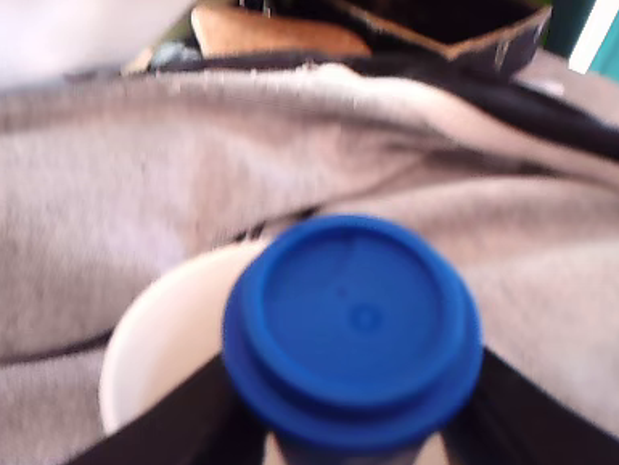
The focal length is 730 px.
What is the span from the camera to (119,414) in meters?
0.137

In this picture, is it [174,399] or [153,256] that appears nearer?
[174,399]

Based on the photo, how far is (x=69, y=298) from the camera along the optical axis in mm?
238

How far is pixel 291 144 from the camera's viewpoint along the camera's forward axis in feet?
0.986

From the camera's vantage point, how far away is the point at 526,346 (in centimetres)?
24.7

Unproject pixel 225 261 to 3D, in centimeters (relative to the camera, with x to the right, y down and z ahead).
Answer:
(-1.9, 0.7, 16.8)

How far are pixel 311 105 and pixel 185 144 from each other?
0.192 ft

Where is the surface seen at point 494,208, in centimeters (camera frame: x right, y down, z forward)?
(7.6, -1.0, 29.8)

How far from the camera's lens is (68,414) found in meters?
0.214

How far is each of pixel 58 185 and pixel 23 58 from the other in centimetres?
7.3

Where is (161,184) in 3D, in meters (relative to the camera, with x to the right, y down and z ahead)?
(-0.054, -0.018, 0.267)

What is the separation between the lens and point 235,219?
0.273 meters

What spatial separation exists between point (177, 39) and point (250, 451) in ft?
0.811

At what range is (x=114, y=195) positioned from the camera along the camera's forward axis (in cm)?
25.2

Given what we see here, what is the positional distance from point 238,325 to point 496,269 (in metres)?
0.196

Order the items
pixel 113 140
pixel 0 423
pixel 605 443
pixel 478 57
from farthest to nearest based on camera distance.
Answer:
pixel 478 57
pixel 113 140
pixel 0 423
pixel 605 443

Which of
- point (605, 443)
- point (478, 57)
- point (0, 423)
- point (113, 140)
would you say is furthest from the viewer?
point (478, 57)

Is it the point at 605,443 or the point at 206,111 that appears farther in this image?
the point at 206,111

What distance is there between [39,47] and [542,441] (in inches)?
10.06

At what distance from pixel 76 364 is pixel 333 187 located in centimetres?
12.1

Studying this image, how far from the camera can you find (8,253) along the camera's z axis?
0.233m

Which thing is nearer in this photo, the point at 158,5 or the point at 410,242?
the point at 410,242

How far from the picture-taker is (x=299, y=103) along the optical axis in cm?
30.8
